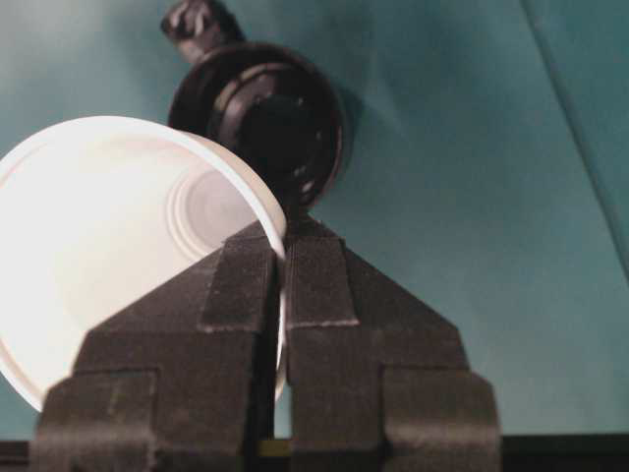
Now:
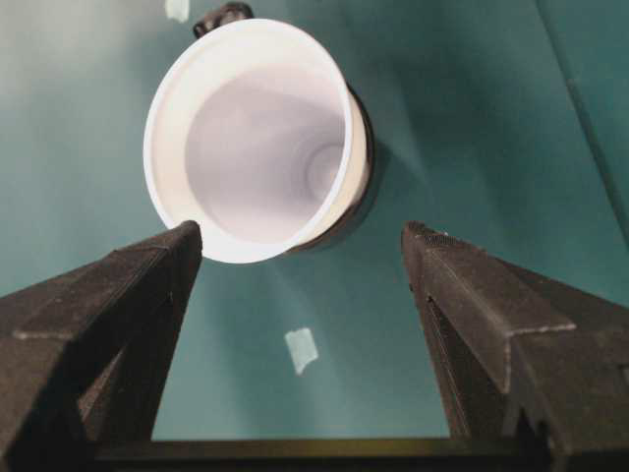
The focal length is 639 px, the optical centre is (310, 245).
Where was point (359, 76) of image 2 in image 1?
[325, 40]
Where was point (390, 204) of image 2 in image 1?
[365, 161]
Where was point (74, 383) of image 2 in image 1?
on the gripper
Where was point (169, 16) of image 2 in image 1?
out of view
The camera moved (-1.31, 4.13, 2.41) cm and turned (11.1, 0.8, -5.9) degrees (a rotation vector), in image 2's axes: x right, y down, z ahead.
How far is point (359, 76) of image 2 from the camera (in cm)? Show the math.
Same point in image 1: (325, 40)
Lens distortion: small
Without the rotation = (325, 40) rotated by (-11.1, -0.8, 5.9) degrees = (330, 172)
Shift in y = 172 - 76 = 96 px
Pixels from centre = 172 - 245 = -73 px
Depth = (focal length · move down - pixels from centre · move ahead) / shift = (639 · 4.13 - (-73) · 2.41) / 96 = (2639.07 - (-175.93)) / 96 = 2815 / 96 = 29.3 cm
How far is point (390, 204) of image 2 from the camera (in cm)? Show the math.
Same point in image 1: (365, 161)
Lens distortion: small
Without the rotation = (365, 161) rotated by (-11.1, -0.8, 5.9) degrees = (358, 291)
Shift in y = 291 - 204 = 87 px
Pixels from centre = 291 - 245 = 46 px
Depth = (focal length · move down - pixels from centre · move ahead) / shift = (639 · 4.13 - 46 · 2.41) / 87 = (2639.07 - 110.86) / 87 = 2528.21 / 87 = 29.1 cm
